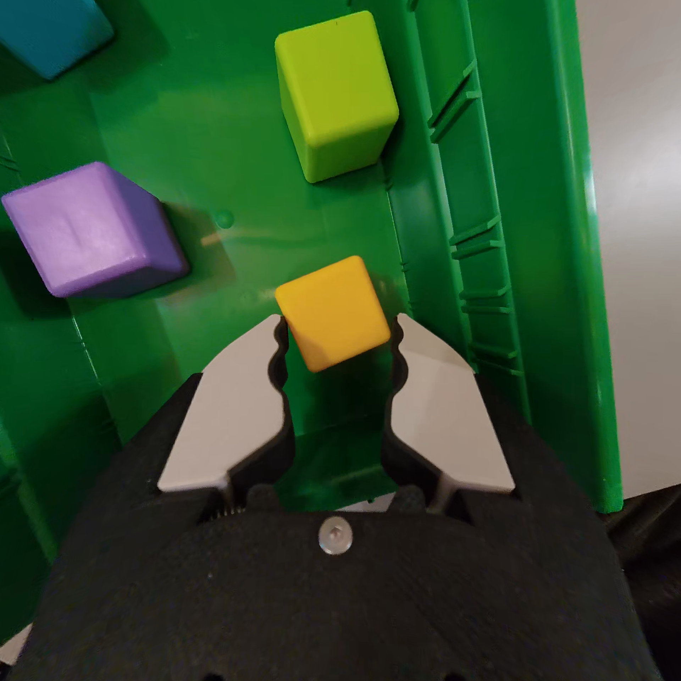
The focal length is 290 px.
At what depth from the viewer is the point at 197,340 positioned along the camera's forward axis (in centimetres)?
16.1

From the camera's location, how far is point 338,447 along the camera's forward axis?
15.6cm

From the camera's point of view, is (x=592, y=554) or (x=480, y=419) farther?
(x=480, y=419)

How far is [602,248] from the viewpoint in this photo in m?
0.183

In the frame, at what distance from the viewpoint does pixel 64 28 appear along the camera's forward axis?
0.124 metres

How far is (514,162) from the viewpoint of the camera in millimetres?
83

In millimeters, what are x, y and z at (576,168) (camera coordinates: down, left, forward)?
(-41, -57, 69)

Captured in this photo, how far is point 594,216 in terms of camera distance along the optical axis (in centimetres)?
7.0

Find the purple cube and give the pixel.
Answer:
[92,232]

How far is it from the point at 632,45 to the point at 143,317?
1.062ft

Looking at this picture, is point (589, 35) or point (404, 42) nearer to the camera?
point (404, 42)

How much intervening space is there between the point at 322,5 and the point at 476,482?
8.78 inches

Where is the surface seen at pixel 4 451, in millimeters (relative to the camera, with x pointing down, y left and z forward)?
(43, 131, 112)

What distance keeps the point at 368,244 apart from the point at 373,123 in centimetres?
5.8

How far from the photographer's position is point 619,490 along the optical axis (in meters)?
0.082

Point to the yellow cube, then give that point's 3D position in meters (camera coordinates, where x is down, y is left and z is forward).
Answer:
(331,313), at (-0.012, 0.004, 0.126)

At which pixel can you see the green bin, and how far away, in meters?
[567,258], 0.076 meters

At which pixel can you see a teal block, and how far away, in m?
(51,33), 0.123 m

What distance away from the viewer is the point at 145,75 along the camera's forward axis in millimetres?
143

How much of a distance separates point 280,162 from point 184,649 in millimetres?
180

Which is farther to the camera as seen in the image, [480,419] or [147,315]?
[147,315]

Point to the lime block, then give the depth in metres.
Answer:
(335, 95), 0.114 metres
